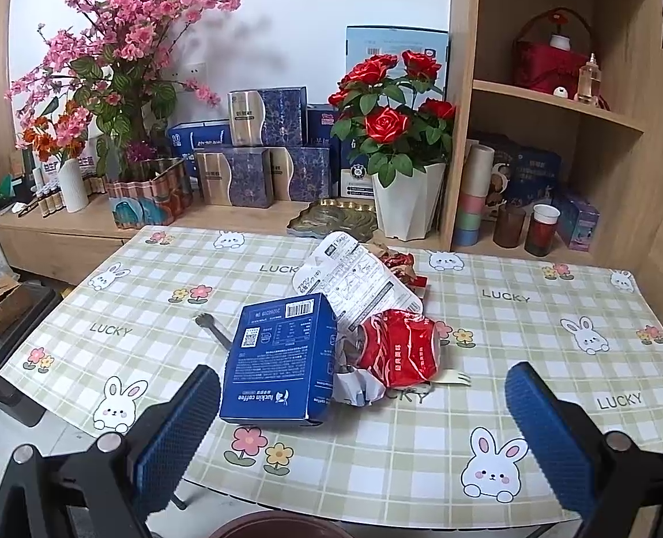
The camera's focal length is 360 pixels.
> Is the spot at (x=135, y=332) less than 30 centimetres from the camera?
No
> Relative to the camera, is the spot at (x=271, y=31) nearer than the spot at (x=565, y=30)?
No
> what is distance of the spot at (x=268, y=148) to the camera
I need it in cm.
~92.3 centimetres
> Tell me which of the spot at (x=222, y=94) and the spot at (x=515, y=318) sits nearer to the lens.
The spot at (x=515, y=318)
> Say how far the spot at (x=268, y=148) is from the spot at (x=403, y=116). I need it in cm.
~44.8 centimetres
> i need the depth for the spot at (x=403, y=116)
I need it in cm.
~59.7 centimetres
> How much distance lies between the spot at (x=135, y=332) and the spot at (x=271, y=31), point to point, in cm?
~90.6 centimetres
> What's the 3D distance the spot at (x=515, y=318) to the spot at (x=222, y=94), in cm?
~105.8 centimetres
